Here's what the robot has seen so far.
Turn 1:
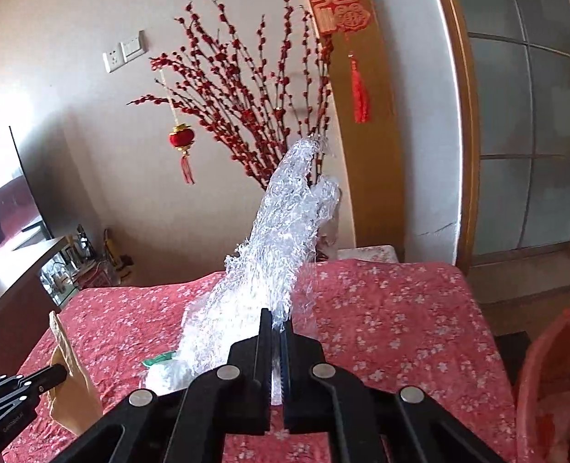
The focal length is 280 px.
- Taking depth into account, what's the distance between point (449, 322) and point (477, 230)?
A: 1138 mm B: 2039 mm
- A
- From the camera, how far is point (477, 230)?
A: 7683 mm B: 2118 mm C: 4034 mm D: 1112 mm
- D
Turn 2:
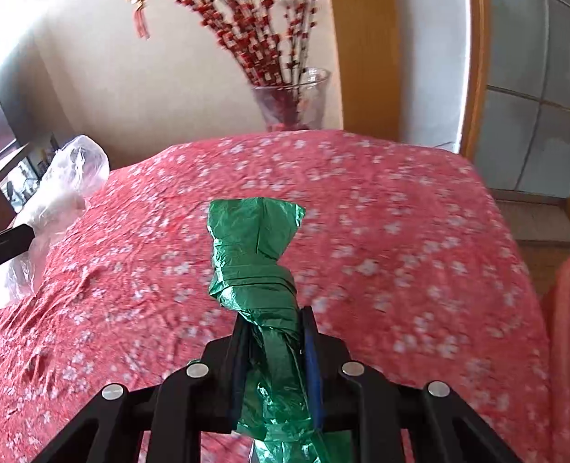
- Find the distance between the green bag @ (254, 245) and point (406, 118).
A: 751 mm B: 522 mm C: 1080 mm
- A
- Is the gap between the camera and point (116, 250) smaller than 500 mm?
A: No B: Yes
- B
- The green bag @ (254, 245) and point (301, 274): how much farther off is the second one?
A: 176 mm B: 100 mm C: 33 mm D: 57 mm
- D
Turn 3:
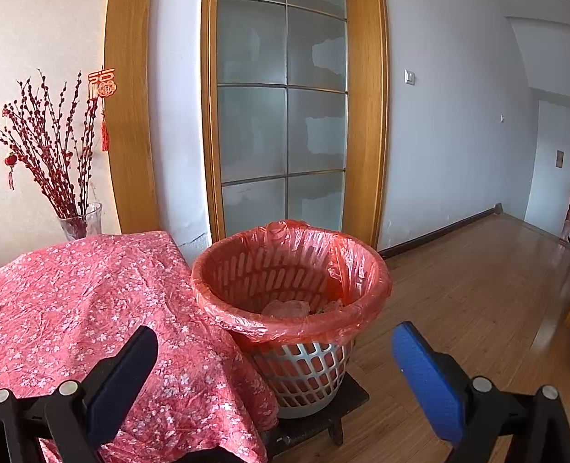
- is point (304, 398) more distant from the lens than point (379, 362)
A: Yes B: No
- B
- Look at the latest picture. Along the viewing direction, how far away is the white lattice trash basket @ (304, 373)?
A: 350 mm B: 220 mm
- A
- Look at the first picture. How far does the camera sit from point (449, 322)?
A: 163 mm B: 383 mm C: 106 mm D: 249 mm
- D
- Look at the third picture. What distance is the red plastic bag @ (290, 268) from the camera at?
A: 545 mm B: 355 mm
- A
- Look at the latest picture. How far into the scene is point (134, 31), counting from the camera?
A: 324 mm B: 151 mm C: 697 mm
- C
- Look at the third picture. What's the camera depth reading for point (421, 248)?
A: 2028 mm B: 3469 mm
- A
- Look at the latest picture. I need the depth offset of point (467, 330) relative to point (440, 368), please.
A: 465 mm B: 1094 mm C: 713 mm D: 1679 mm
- B
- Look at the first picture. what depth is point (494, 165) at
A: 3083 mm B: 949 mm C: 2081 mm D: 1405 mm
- B
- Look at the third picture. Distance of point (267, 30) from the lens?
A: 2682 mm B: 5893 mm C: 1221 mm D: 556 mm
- C
